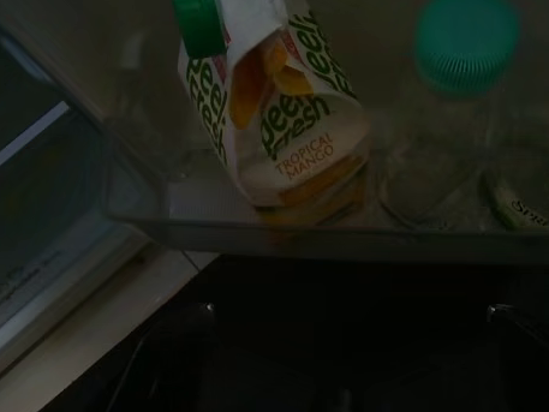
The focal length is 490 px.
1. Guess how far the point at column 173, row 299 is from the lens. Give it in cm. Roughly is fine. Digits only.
62
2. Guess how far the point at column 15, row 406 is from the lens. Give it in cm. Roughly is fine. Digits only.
62
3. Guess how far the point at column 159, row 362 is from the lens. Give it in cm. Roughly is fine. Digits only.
8
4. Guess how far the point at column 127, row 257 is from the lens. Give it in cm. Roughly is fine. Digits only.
64
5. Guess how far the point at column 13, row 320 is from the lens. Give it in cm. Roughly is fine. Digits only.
60
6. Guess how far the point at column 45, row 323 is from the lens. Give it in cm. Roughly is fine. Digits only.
63
